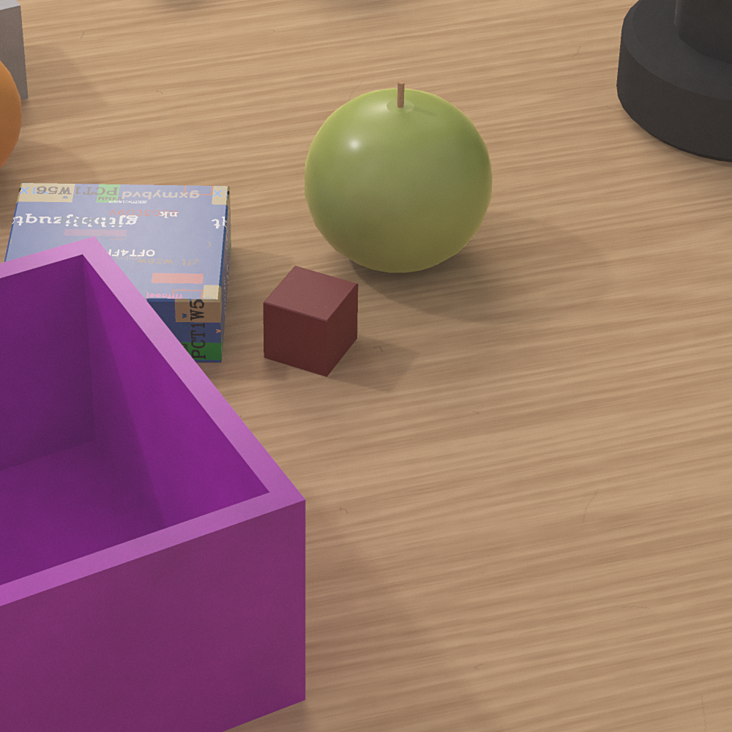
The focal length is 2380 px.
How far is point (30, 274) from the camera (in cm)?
75.8
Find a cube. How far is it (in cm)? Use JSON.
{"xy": [310, 320], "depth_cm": 83.3}
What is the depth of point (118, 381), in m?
0.770
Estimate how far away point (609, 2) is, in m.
1.061
